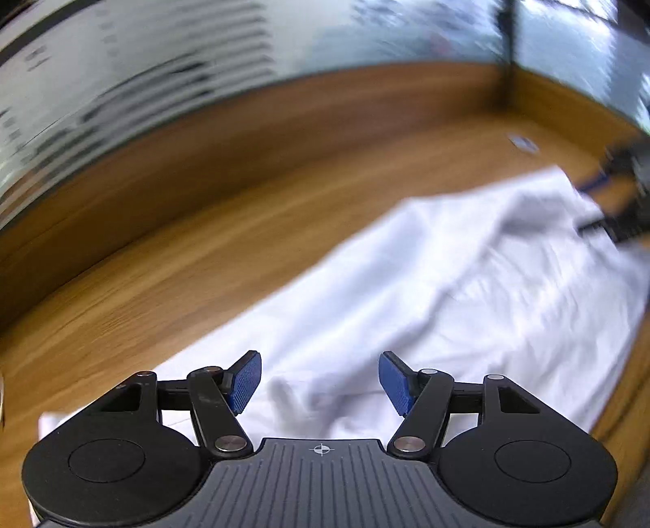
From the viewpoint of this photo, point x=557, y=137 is 43.0 cm away.
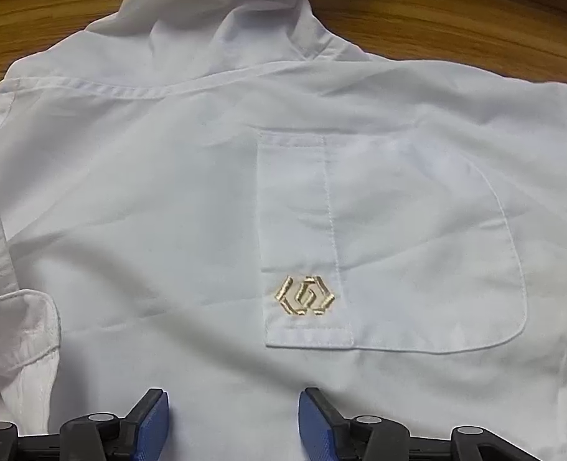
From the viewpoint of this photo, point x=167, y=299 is 16.7 cm away.
